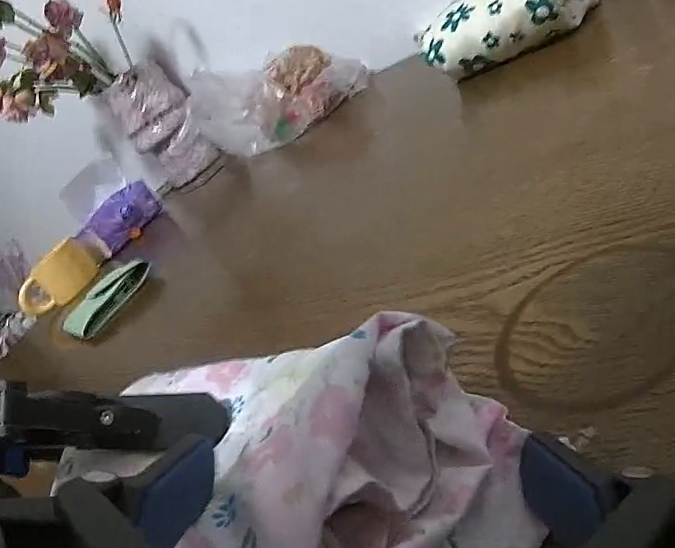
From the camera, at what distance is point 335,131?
68.0cm

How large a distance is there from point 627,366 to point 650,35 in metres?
0.301

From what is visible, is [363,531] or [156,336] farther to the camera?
[156,336]

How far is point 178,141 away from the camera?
1.092m

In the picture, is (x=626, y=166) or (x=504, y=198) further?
(x=504, y=198)

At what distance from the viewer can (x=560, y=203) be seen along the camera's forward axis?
0.260 m

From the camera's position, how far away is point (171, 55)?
108.3 centimetres

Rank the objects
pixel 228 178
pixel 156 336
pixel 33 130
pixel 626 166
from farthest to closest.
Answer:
pixel 33 130
pixel 228 178
pixel 156 336
pixel 626 166

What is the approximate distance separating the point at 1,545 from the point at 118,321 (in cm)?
55.5

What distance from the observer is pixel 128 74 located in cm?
104.4

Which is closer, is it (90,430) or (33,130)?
(90,430)

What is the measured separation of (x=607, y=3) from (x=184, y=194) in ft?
2.461

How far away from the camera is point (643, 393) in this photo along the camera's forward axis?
15.2 cm

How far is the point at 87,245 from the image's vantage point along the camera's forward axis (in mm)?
988

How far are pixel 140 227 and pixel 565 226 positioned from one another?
0.874 metres

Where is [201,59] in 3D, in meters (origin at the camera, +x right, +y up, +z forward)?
(-0.251, 0.392, 1.051)

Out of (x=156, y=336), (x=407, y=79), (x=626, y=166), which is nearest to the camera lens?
(x=626, y=166)

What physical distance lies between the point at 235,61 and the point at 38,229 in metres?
1.454

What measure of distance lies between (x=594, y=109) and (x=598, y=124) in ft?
0.080

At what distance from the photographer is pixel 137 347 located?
48.2 centimetres

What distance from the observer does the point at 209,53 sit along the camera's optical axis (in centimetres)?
103.4

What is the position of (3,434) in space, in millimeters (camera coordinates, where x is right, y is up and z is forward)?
(-103, -48, 163)

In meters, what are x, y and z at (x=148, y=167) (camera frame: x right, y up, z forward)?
(-0.381, 0.216, 1.179)
